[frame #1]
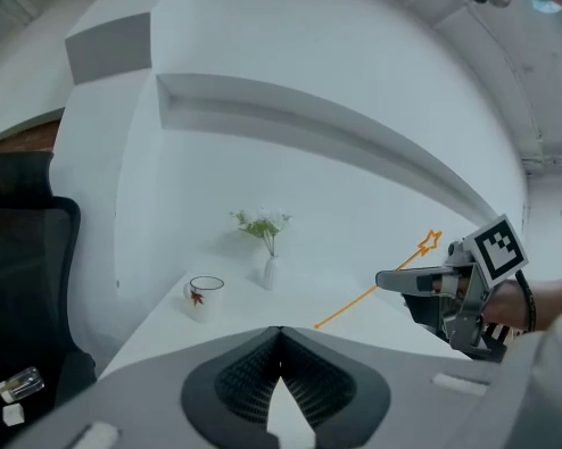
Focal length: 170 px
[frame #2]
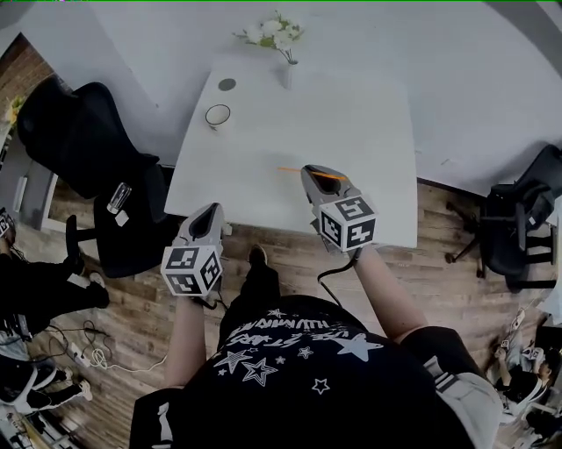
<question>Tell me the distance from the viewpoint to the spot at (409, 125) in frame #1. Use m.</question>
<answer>roughly 0.625 m</answer>
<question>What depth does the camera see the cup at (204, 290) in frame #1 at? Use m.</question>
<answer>roughly 0.319 m</answer>
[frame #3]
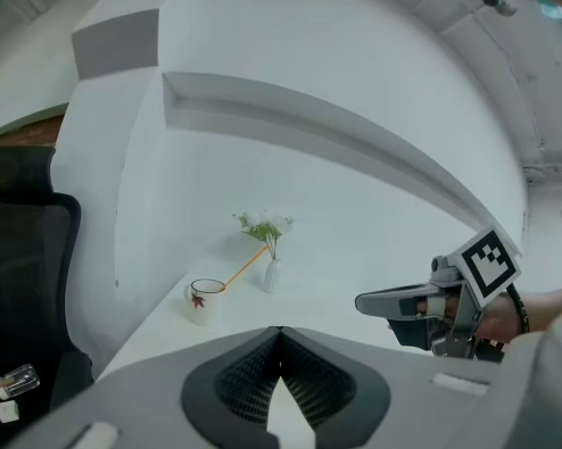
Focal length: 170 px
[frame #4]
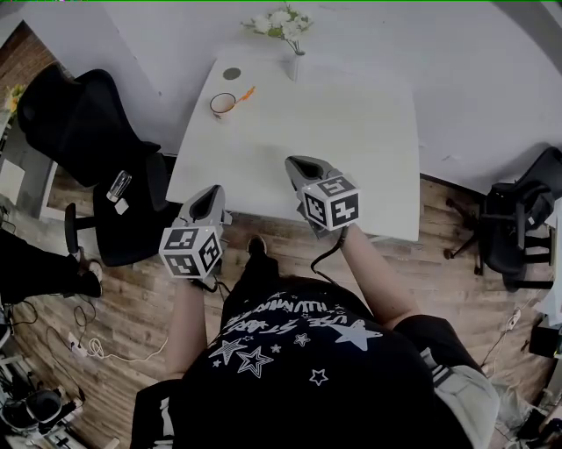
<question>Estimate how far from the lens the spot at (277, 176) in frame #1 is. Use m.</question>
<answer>roughly 0.675 m</answer>
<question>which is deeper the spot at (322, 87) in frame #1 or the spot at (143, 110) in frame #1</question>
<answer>the spot at (322, 87) in frame #1</answer>
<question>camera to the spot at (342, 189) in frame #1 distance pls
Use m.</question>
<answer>roughly 0.732 m</answer>
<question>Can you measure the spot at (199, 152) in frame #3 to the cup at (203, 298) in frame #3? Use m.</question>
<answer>roughly 0.543 m</answer>
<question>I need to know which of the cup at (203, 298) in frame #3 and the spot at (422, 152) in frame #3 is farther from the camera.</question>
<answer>the spot at (422, 152) in frame #3</answer>
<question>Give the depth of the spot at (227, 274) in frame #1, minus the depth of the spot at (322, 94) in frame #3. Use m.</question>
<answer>0.126 m</answer>
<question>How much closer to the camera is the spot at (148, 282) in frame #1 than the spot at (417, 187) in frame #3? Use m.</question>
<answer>0.235 m</answer>
